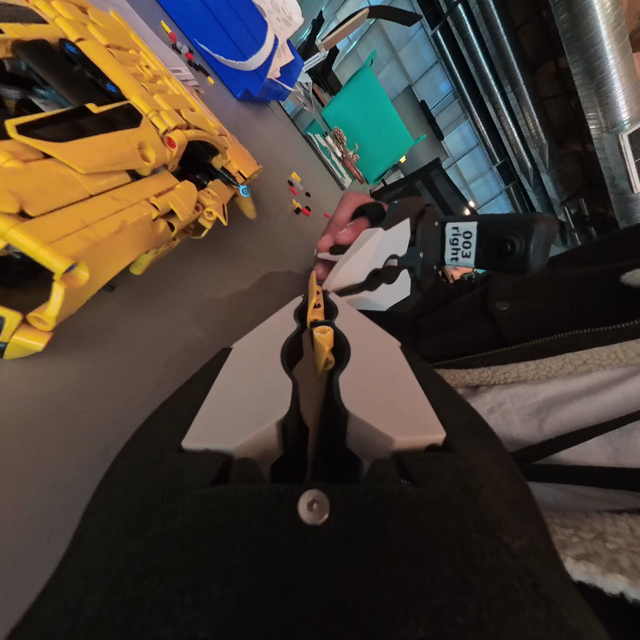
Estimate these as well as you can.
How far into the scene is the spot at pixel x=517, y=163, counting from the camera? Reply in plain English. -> The spot at pixel x=517, y=163 has a depth from the camera of 4908 mm.
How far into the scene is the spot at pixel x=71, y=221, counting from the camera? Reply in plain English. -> The spot at pixel x=71, y=221 has a depth from the camera of 92 mm.
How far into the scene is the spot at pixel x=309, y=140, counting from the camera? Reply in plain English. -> The spot at pixel x=309, y=140 has a depth from the camera of 710 mm.
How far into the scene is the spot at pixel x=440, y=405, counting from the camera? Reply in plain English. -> The spot at pixel x=440, y=405 has a depth from the camera of 74 mm.
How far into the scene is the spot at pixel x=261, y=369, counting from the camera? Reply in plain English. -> The spot at pixel x=261, y=369 has a depth from the camera of 85 mm.
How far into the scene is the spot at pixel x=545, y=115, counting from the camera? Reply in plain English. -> The spot at pixel x=545, y=115 has a depth from the camera of 4086 mm.
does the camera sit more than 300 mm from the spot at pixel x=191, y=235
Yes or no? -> No
